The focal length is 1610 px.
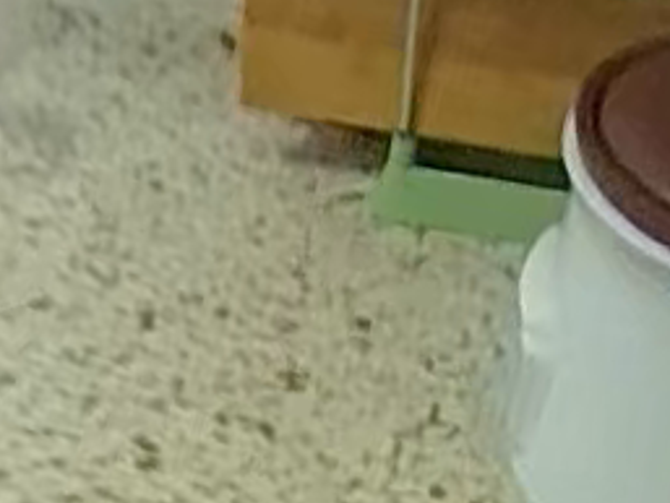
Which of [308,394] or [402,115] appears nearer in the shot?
[308,394]

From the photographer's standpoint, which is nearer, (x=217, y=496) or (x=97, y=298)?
(x=217, y=496)

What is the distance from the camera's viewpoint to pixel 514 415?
688 millimetres

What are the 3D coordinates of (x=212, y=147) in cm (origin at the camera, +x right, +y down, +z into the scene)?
(-7.3, -6.3, 96.9)

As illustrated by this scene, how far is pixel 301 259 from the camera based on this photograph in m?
0.887

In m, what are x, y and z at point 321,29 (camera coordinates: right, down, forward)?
(-0.007, -0.124, 0.896)

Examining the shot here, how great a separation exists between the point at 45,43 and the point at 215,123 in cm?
14.8

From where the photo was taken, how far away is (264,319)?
844mm

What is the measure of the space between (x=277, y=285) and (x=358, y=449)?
5.37 inches

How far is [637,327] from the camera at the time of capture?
0.602 meters

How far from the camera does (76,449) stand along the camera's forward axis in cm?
74.7

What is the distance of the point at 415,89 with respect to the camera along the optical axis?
923 millimetres

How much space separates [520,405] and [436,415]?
4.44 inches

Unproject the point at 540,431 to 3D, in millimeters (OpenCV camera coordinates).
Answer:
(87, 75, 678)

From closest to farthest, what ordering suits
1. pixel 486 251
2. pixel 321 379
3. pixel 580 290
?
pixel 580 290
pixel 321 379
pixel 486 251

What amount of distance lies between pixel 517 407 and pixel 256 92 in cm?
34.2

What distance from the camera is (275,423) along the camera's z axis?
77.7 cm

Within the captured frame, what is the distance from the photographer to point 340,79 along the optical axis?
3.022 ft

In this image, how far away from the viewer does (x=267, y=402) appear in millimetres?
788

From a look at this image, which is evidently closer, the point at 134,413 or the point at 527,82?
the point at 134,413

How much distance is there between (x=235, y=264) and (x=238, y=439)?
0.484 ft

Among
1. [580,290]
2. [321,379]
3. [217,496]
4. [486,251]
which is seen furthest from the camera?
[486,251]

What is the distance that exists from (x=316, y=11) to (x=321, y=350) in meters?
0.195
